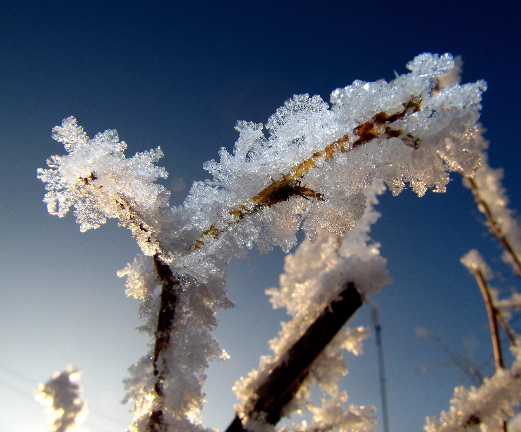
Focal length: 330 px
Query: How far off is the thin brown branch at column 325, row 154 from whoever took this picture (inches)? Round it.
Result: 2 in
